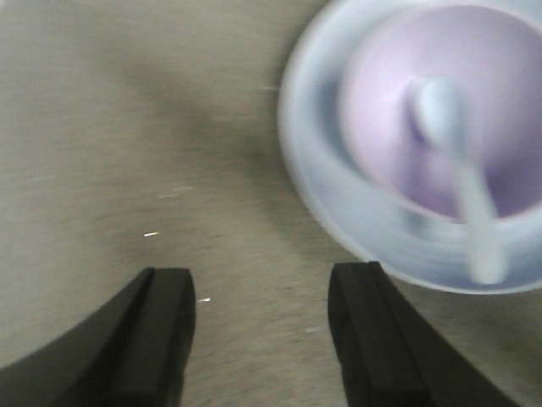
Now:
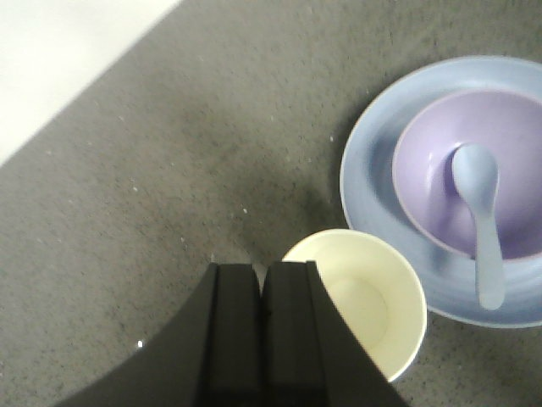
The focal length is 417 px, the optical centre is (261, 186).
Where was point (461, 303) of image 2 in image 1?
[446, 268]
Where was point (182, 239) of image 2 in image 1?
[119, 232]
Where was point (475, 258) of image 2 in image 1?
[459, 221]
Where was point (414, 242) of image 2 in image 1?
[386, 203]
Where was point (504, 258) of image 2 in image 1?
[493, 214]
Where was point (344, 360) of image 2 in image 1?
on the gripper
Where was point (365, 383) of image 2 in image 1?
on the gripper
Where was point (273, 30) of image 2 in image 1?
out of view
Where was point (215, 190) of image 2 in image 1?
[148, 168]
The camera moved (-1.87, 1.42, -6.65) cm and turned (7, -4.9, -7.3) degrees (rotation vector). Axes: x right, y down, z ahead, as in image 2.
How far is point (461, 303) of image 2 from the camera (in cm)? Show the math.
Same point in image 1: (446, 268)
Lens distortion: small
Corrected for the turn = (446, 268) rotated by (-7, 4.9, 7.3) degrees = (482, 355)
Shift in y = 355 − 303 = 52 px
Pixels from centre = 355 − 186 = 169 px
Depth = (focal length × move down − pixels from centre × move ahead) / shift = (417 × 1.42 − 169 × (-6.65)) / 52 = (592.14 − (-1123.85)) / 52 = 1715.99 / 52 = 33.0 cm
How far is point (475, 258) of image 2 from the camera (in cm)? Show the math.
Same point in image 1: (459, 221)
Lens distortion: small
Corrected for the turn = (459, 221) rotated by (-7, 4.9, 7.3) degrees = (500, 305)
Shift in y = 305 − 258 = 47 px
Pixels from centre = 305 − 186 = 119 px
Depth = (focal length × move down − pixels from centre × move ahead) / shift = (417 × 1.42 − 119 × (-6.65)) / 47 = (592.14 − (-791.35)) / 47 = 1383.49 / 47 = 29.4 cm
